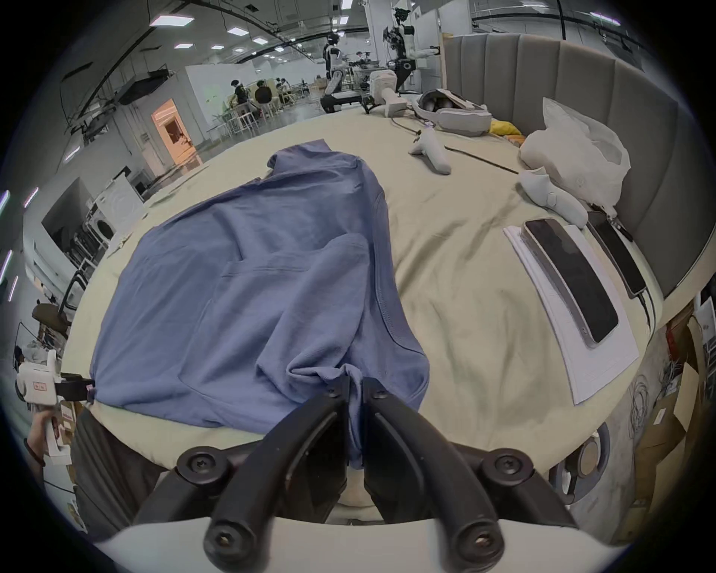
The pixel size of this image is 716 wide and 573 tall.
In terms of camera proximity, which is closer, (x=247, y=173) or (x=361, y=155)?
(x=361, y=155)

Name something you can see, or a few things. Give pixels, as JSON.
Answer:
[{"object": "plastic bag", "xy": [577, 155]}, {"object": "shirt", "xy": [251, 271]}]

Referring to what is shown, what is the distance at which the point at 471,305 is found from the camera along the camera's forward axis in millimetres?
167

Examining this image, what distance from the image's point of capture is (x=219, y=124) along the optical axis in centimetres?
390.6

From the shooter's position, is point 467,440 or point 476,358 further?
point 476,358

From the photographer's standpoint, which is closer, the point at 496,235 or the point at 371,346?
the point at 371,346

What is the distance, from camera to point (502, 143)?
0.361 metres

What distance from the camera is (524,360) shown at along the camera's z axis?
5.14 inches

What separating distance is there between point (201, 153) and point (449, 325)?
676.5cm

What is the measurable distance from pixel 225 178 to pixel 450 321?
0.611 meters

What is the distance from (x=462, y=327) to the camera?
0.158 m

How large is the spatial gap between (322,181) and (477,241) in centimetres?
23.8

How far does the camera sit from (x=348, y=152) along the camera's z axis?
1.261 feet

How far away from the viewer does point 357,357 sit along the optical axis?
13.9cm

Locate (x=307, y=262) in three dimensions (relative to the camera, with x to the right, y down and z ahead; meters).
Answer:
(-0.047, -0.023, 0.193)

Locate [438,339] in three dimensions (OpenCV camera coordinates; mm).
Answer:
(63, 41, 156)

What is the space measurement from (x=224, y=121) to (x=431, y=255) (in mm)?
6971

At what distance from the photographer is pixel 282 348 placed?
14.2 cm
